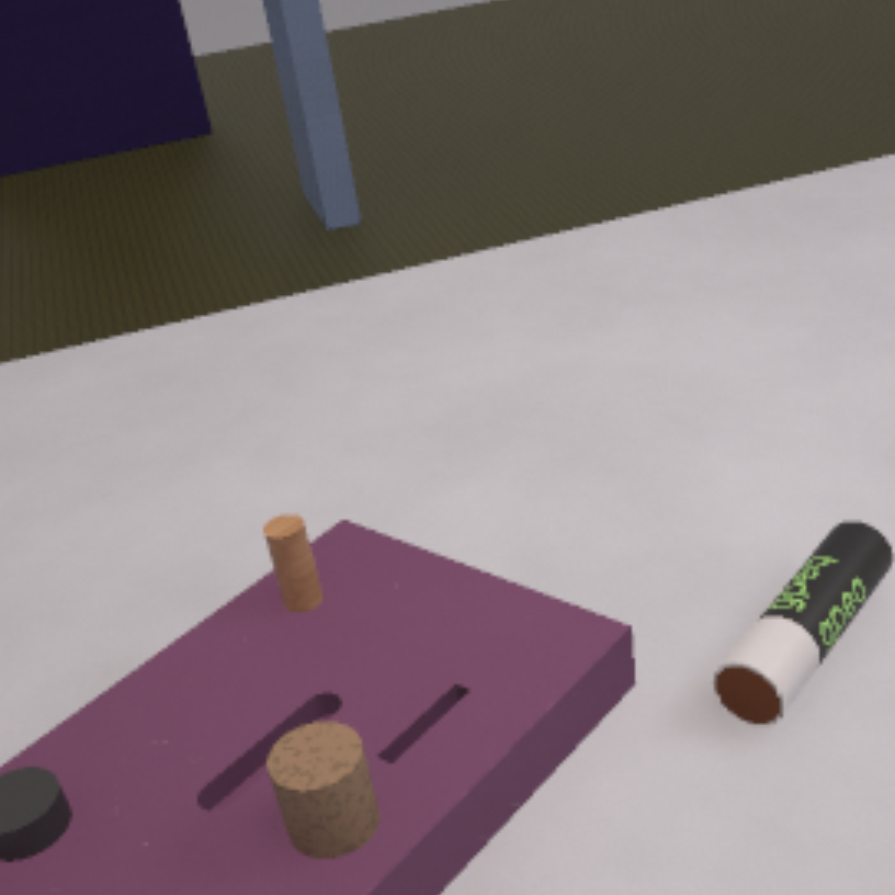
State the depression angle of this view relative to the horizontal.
30 deg
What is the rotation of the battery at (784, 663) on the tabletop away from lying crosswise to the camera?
52 deg
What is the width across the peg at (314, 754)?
19 mm
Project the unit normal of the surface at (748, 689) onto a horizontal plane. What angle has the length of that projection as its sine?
89 deg
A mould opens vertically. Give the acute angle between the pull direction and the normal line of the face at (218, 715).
0 deg
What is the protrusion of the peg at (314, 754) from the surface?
20 mm
